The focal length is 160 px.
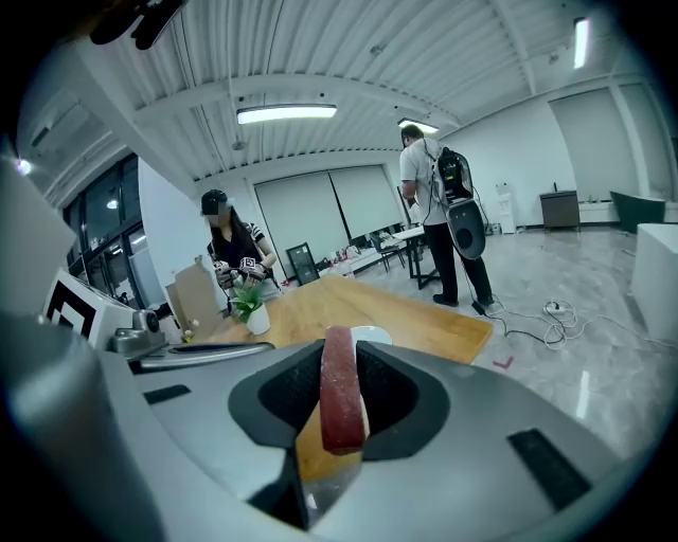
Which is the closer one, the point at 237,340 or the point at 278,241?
the point at 237,340

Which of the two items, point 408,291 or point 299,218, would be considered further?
point 299,218

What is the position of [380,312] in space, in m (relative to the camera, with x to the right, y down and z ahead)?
(0.115, 0.136, 0.454)

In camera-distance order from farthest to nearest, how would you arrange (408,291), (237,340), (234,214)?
1. (408,291)
2. (234,214)
3. (237,340)

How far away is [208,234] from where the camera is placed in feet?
8.377

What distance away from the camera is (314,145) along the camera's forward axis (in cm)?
285.2

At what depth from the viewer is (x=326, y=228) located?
365.5 centimetres

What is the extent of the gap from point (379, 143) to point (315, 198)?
2.204 m

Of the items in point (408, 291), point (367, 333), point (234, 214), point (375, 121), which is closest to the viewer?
point (367, 333)

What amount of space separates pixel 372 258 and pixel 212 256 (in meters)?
3.276

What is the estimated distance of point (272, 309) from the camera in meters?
0.785

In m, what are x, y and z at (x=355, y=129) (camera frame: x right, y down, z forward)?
(0.271, -2.714, 2.601)

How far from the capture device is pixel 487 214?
9.340 feet

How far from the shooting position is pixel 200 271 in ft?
7.884

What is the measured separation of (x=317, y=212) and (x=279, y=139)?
66.90 inches

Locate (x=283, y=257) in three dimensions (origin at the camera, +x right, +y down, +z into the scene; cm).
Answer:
(-124.0, -18.7, 329.0)

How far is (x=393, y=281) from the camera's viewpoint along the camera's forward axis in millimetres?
2637

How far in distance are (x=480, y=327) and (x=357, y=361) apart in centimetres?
33.0

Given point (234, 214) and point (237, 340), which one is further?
point (234, 214)

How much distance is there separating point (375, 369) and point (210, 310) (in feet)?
11.406

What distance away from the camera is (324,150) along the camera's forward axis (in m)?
3.209

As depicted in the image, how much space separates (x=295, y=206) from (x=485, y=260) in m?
3.788

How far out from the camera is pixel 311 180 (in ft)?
11.288
